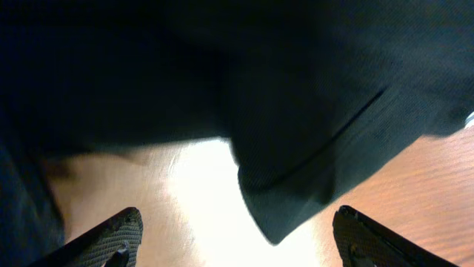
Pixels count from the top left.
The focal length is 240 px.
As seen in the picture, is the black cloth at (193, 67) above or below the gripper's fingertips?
above
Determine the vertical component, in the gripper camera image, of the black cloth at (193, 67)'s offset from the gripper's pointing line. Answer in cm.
5.2 centimetres up
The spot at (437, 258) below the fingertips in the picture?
yes
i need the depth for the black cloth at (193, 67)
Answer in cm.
about 10.6 centimetres
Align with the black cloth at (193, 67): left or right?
left
